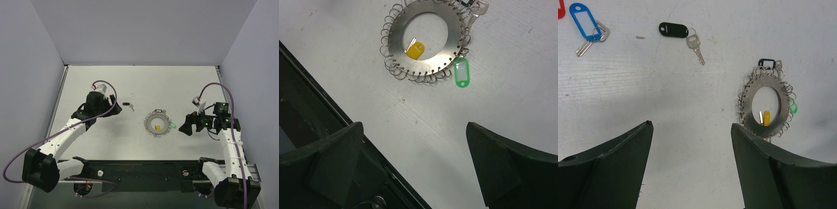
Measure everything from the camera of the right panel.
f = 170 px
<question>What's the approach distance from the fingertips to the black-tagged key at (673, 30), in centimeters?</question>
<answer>Moving straight along its axis, the tool tip reaches the level of the black-tagged key at (673, 30) after 17.8 centimeters.</answer>
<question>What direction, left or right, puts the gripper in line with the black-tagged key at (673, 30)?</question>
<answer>To reach the black-tagged key at (673, 30), the hand has to go left.</answer>
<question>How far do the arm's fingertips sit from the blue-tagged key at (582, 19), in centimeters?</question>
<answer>The gap between the jaw tips and the blue-tagged key at (582, 19) is about 19.8 centimeters.</answer>
